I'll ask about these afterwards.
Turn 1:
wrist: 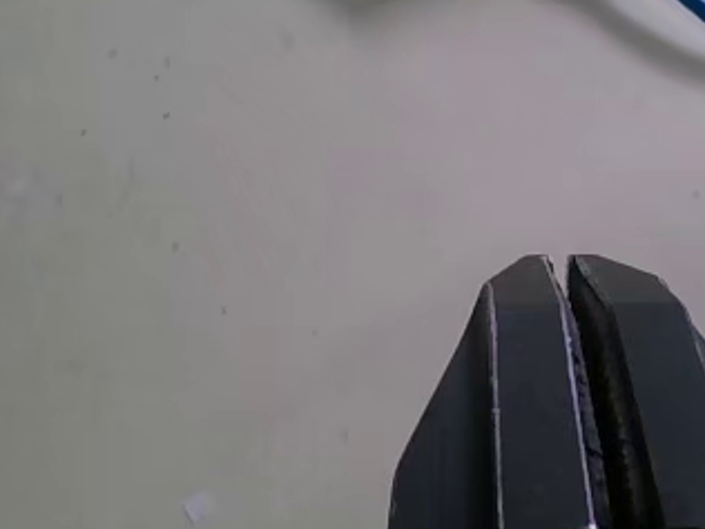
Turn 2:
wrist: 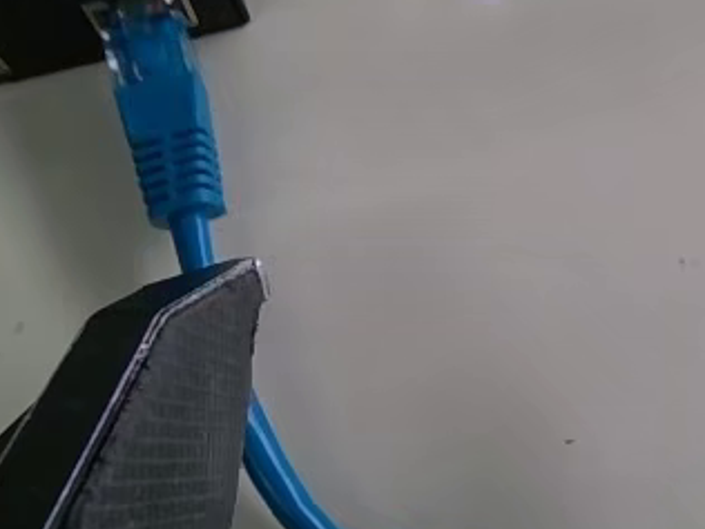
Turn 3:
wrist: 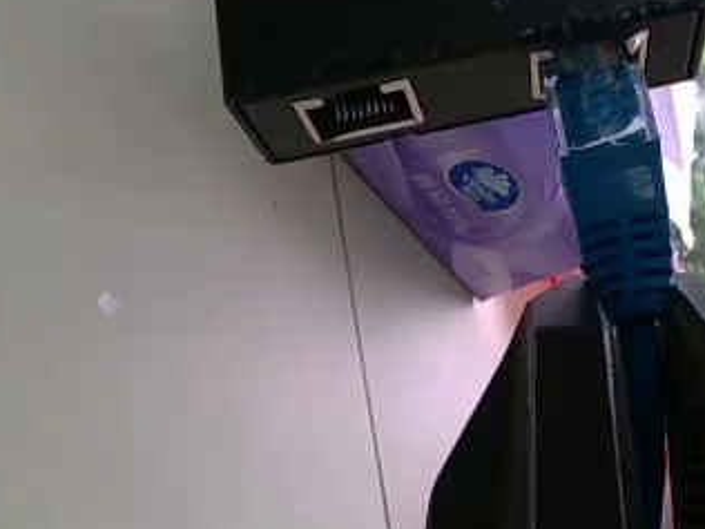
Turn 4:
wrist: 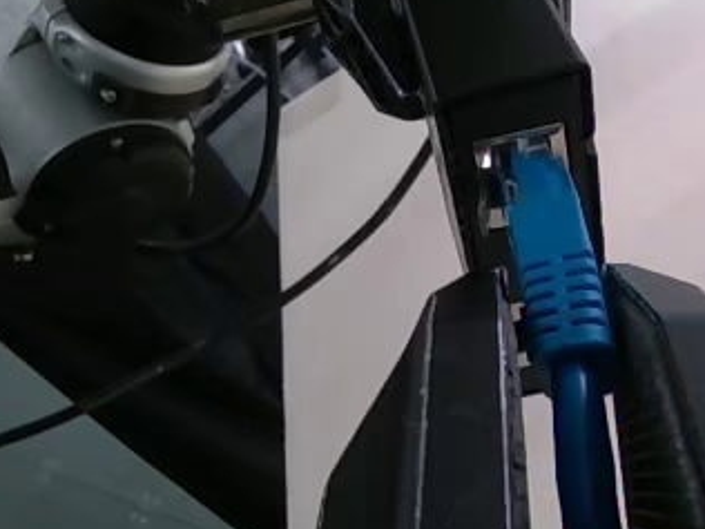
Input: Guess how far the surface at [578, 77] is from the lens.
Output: 111 mm
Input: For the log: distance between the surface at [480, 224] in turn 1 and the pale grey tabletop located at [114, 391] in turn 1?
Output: 89 mm
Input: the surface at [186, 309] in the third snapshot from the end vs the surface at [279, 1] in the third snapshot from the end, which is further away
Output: the surface at [279, 1] in the third snapshot from the end
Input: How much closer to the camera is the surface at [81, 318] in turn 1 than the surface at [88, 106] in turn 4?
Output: 79 mm
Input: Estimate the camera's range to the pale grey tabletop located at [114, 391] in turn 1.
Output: 200 mm
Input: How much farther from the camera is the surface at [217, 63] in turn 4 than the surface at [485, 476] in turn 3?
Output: 230 mm
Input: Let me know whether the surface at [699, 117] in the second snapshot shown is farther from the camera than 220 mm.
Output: no
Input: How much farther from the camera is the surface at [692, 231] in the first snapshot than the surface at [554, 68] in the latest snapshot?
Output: 84 mm
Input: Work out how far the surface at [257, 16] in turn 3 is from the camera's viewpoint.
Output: 105 mm
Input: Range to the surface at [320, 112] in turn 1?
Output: 235 mm
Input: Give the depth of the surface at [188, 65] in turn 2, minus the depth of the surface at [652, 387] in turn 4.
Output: 70 mm
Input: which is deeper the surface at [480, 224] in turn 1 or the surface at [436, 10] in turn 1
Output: the surface at [436, 10] in turn 1
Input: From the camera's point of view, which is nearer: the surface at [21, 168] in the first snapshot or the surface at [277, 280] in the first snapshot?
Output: the surface at [277, 280] in the first snapshot
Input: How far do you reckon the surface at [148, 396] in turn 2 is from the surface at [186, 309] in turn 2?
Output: 13 mm
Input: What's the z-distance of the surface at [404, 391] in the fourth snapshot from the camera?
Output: 75 mm
